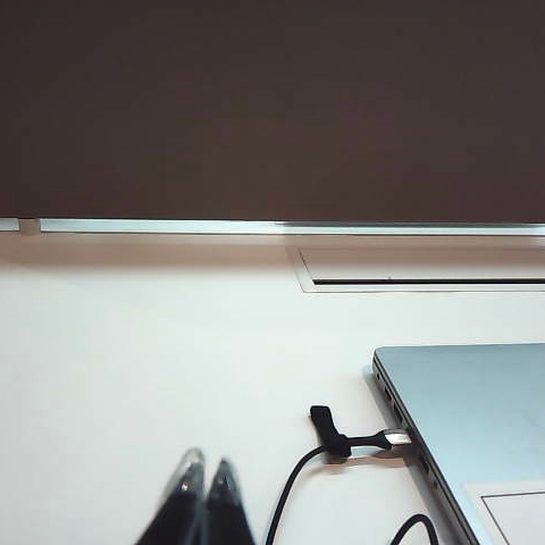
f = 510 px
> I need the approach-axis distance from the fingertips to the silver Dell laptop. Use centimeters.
17.8 centimetres.
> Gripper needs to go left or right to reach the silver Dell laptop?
Right.
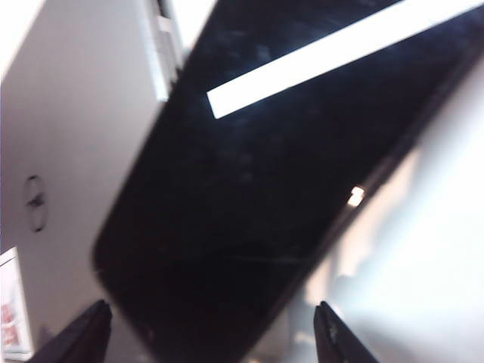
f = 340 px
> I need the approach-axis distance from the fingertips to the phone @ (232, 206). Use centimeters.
3.1 centimetres.
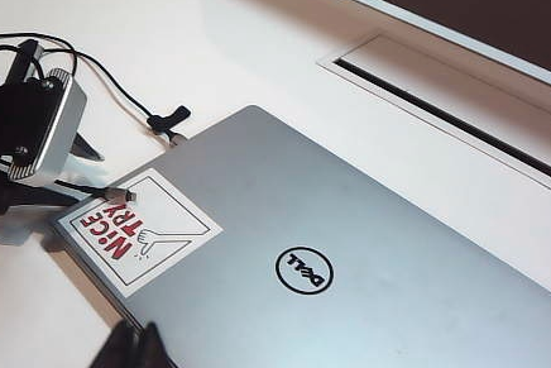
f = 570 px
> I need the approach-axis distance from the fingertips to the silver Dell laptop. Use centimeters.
20.7 centimetres.
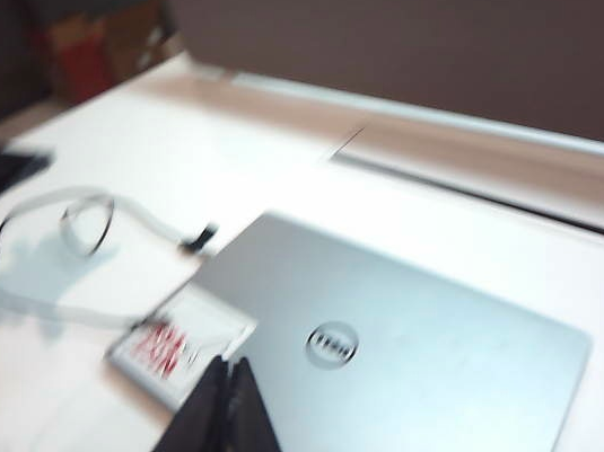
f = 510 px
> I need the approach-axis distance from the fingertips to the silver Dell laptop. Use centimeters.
21.0 centimetres.
